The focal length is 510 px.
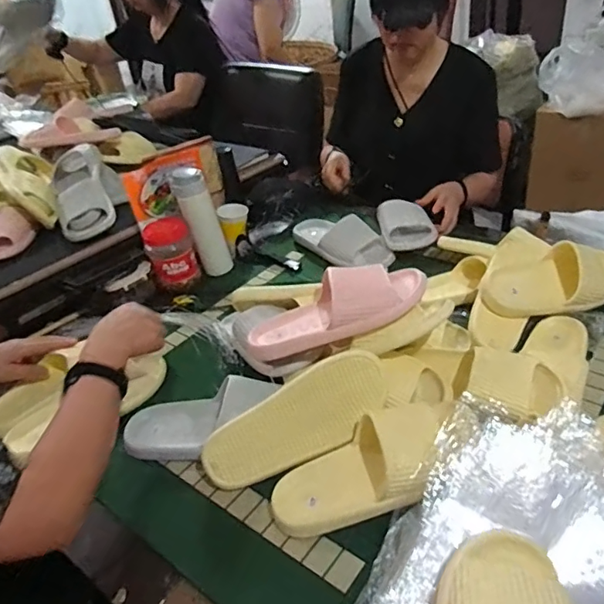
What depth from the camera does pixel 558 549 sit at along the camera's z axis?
0.472 metres

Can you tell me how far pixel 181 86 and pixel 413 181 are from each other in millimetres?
971

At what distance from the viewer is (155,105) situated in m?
1.809

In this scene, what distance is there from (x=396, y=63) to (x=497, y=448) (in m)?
1.011

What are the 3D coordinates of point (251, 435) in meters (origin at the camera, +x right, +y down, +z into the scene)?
(-0.062, 0.167, 0.640)

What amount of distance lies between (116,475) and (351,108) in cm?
103.1

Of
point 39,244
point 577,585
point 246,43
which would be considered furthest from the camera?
point 246,43

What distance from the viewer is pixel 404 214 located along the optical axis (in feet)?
3.417

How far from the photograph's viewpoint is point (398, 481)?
1.806 feet

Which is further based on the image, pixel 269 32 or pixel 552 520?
pixel 269 32

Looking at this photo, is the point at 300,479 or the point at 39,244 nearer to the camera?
the point at 300,479

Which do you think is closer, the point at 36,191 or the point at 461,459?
the point at 461,459

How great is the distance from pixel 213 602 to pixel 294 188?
0.931 m

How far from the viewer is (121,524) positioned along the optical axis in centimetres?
64.3

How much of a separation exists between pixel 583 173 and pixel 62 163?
1.859 m

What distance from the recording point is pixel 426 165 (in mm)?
1234

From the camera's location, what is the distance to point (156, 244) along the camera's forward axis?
1.020m

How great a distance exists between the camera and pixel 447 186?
108.4 cm

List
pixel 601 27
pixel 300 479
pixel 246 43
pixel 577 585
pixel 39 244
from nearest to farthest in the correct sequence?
pixel 577 585
pixel 300 479
pixel 39 244
pixel 601 27
pixel 246 43

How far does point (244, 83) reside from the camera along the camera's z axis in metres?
1.752

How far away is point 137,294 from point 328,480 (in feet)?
1.981

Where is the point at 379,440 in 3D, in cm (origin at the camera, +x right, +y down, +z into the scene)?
(8.9, 15.7, 57.0)

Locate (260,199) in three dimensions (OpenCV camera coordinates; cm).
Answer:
(-9.7, -24.6, 124.3)
